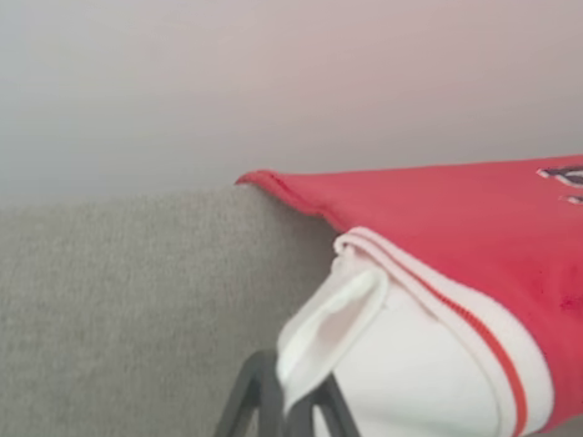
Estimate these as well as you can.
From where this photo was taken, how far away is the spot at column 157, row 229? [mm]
About 275 millimeters.

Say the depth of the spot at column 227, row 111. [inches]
The camera is 16.3 inches from the spot at column 227, row 111.

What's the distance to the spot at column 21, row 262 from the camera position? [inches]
10.1 inches, roughly.

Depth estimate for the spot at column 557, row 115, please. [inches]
Its depth is about 18.2 inches.

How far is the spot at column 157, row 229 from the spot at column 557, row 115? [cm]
They're about 32.8 centimeters apart.

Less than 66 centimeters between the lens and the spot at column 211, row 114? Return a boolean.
True

